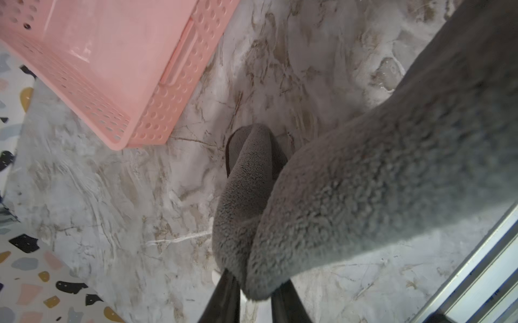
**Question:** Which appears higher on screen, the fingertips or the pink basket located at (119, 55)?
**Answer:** the pink basket located at (119, 55)

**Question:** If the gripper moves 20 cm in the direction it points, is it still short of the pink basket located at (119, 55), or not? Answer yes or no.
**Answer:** yes

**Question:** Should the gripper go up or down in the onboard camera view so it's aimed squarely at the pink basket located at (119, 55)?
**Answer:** up

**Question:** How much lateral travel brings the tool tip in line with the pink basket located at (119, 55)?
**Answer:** 22.0 cm to the left

